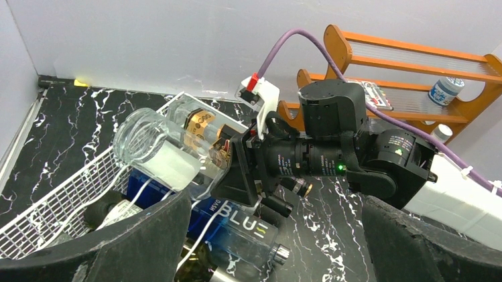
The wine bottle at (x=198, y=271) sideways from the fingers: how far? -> Left 12.5 centimetres
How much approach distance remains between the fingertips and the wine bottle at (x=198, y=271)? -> Roughly 7.8 centimetres
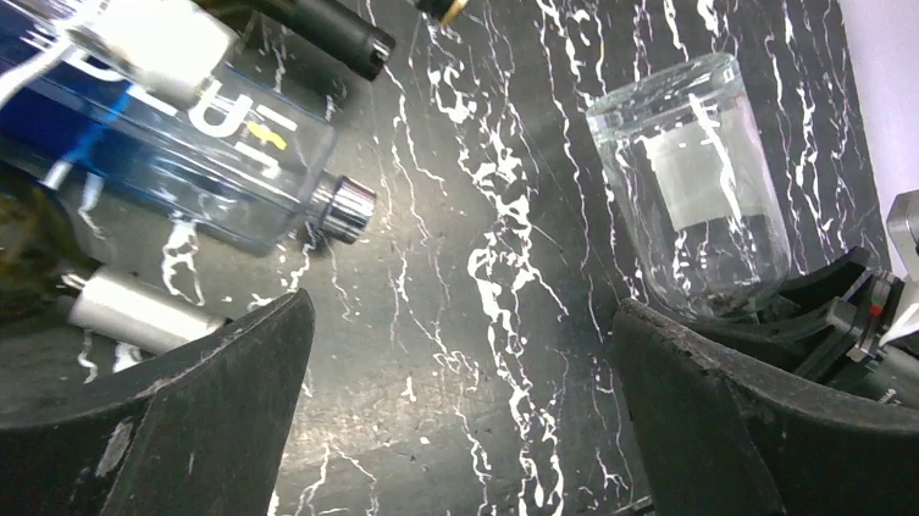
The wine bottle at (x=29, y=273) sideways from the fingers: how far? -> Left 18.0 centimetres
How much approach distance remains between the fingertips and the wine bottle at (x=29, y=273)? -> Roughly 4.7 centimetres
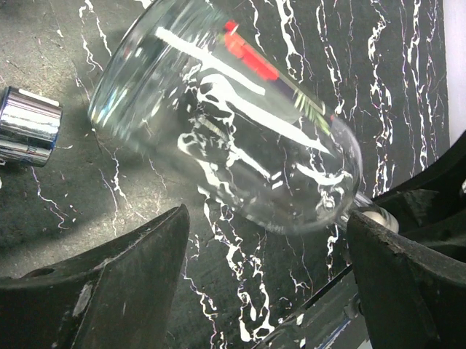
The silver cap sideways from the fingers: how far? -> Left 10.7 centimetres
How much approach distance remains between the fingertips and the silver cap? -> Roughly 2.1 centimetres
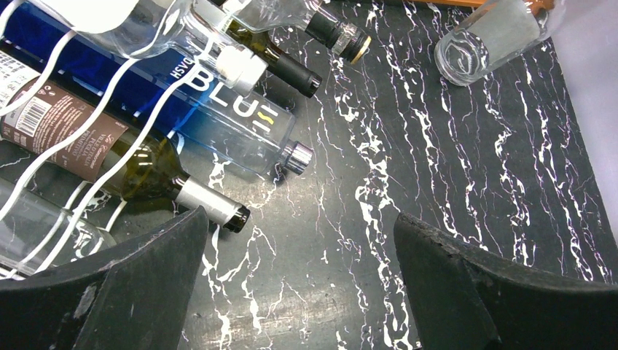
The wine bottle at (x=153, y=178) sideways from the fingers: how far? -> Left 13.3 centimetres
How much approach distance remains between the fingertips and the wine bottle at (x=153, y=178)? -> Roughly 9.9 centimetres
